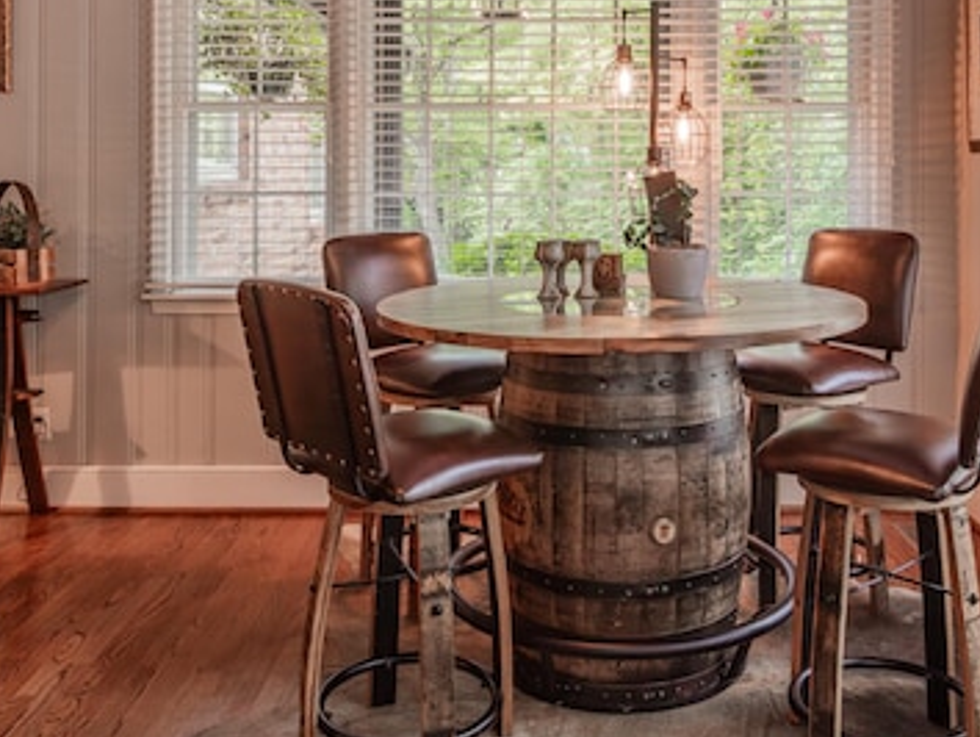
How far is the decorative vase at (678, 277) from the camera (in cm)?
269.7
